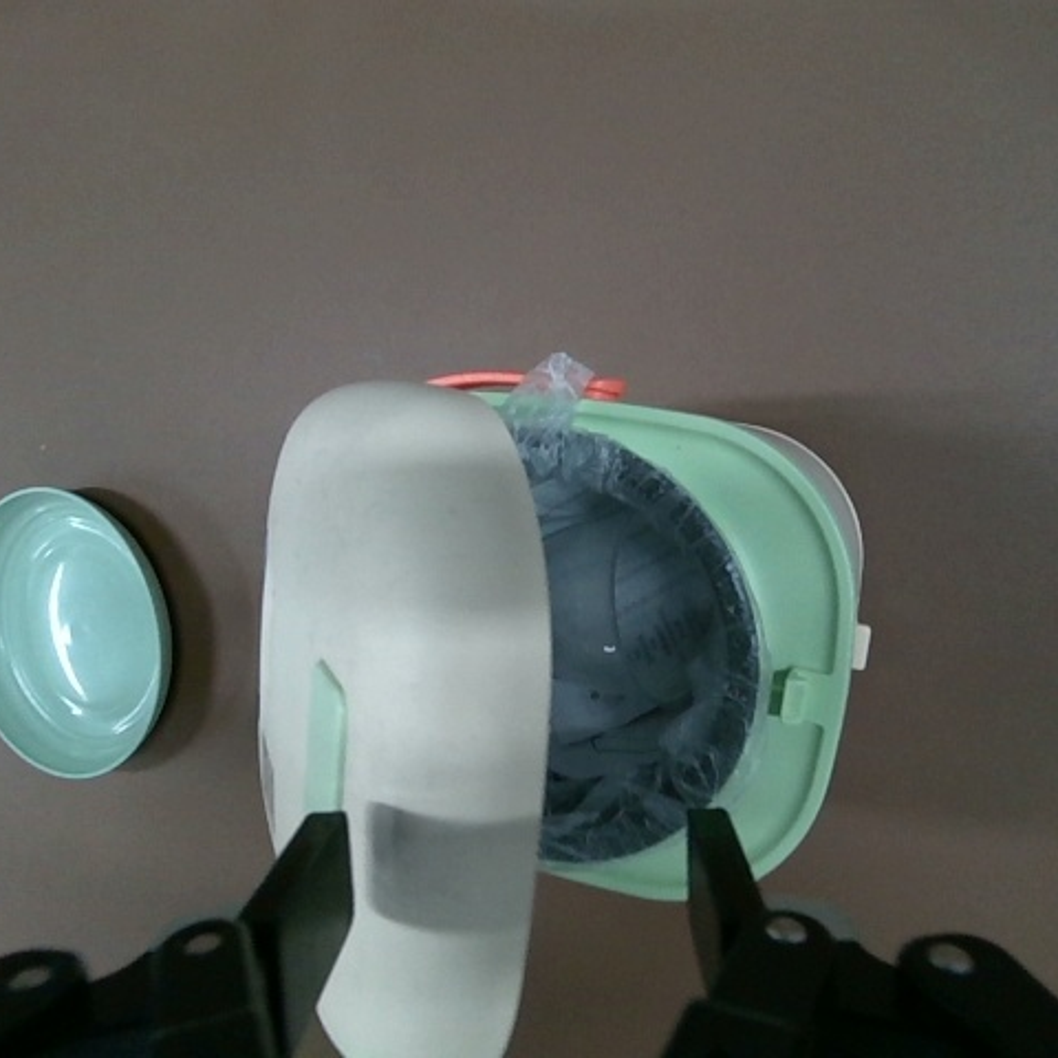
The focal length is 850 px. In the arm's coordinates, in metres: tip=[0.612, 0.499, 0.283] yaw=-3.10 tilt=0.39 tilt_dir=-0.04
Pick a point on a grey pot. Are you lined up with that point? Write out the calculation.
Grey pot: at (646, 664)
Spot straight below the gripper: (525, 822)
Error right in the picture ≈ -0.008 m, ignoring height (the point only appears right of the landing spot because of the viewpoint)
Error up in the picture ≈ 0.005 m
Picture right, in the arm's axes = (cos(yaw), sin(yaw)) = (cos(-3.10), sin(-3.10)) = (-0.999, -0.042)
Picture up, in the arm's axes = (-sin(yaw), cos(yaw)) = (0.042, -0.999)
Move = error right × picture right + error up × picture up = -0.008 × (-0.999, -0.042) + 0.005 × (0.042, -0.999) = (0.008, -0.005) m
Target = tip + move = (0.612, 0.499) + (0.008, -0.005) = (0.620, 0.494) m
Length of the move = √(0.008² + (-0.005)²) = 0.009 m
Lined up (within 0.02 m)? 0.009 < 0.02, so yes
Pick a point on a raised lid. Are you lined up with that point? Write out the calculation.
Raised lid: at (404, 706)
Spot straight below the gripper: (525, 822)
Error right in the picture ≈ -0.015 m
Error up in the picture ≈ 0.025 m
Picture right, in the arm's axes = (cos(yaw), sin(yaw)) = (cos(-3.10), sin(-3.10)) = (-0.999, -0.042)
Picture up, in the arm's axes = (-sin(yaw), cos(yaw)) = (0.042, -0.999)
Move = error right × picture right + error up × picture up = -0.015 × (-0.999, -0.042) + 0.025 × (0.042, -0.999) = (0.016, -0.024) m
Target = tip + move = (0.612, 0.499) + (0.016, -0.024) = (0.628, 0.475) m
Length of the move = √(0.016² + (-0.024)²) = 0.029 m
Lined up (within 0.02 m)? 0.029 ≥ 0.02, so no
